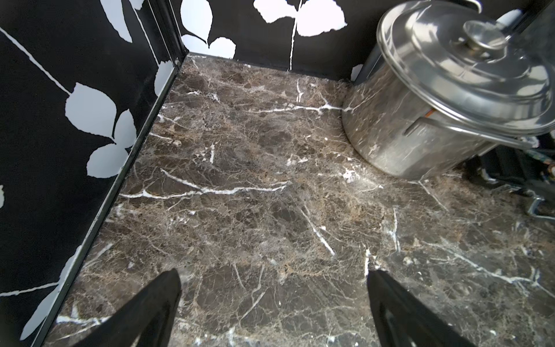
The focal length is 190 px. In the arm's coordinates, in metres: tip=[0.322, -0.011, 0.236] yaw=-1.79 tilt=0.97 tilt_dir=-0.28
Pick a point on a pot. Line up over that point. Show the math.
Pot: pixel (390, 134)
Where the gripper would land: (260, 280)
Gap right in the picture ≈ 0.206 m
Gap up in the picture ≈ 0.196 m
Picture right, in the arm's axes = (cos(yaw), sin(yaw)) = (cos(-1.79), sin(-1.79)) = (-0.217, -0.976)
Picture up, in the arm's axes = (-sin(yaw), cos(yaw)) = (0.976, -0.217)
Move = gap right * picture right + gap up * picture up = 0.206 * (-0.217, -0.976) + 0.196 * (0.976, -0.217) = (0.147, -0.244) m
Target = tip + move = (0.322, -0.011) + (0.147, -0.244) = (0.469, -0.255) m
Length of the move = sqrt(0.147^2 + (-0.244)^2) = 0.285 m
Already lined up (within 0.02 m)? 0.285 >= 0.02, so no
